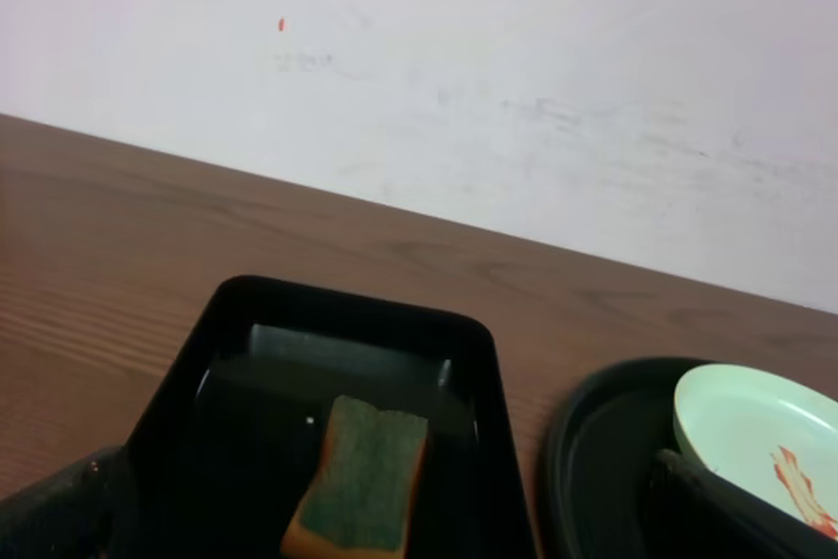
Which way should the wrist camera pan, right or left, to bring the plate seen at (775, 437) to the middle of the image?
Answer: right
Does the part of the small rectangular black tray seen at (293, 344) lie within pixel columns width / 2 to width?
Answer: no
A hand reaching in from which edge of the photo is less likely to knock the small rectangular black tray seen at (293, 344), right or left?
Answer: right
